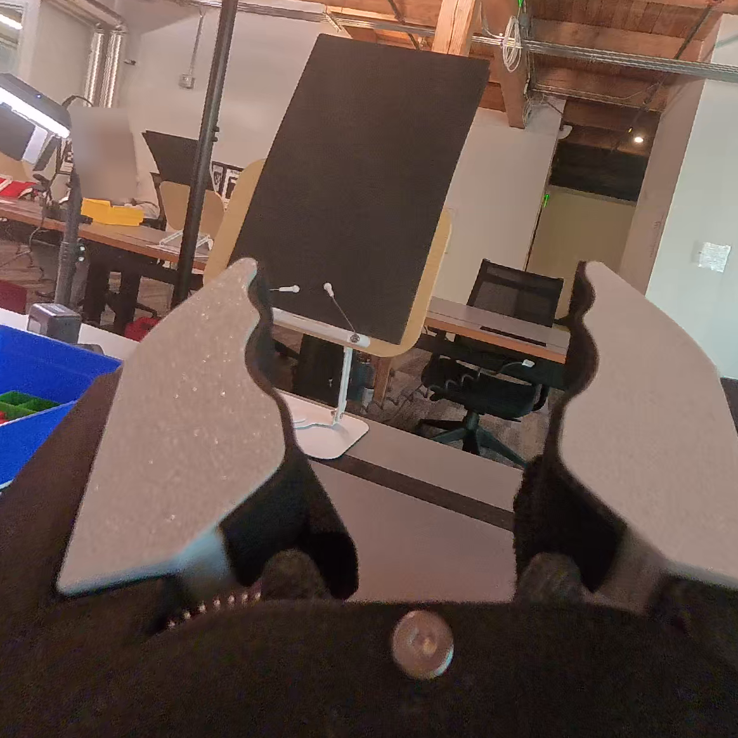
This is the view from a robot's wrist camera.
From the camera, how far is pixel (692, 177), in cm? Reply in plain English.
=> Pixel (692, 177) is at a depth of 396.9 cm.
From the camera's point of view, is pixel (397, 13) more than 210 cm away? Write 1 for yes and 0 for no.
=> 1
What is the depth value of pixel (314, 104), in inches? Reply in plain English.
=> Pixel (314, 104) is at a depth of 29.3 in.
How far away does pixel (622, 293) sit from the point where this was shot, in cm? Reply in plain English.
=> Measured from the camera, pixel (622, 293) is 10.4 cm away.
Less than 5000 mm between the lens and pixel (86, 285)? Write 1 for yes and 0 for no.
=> 1
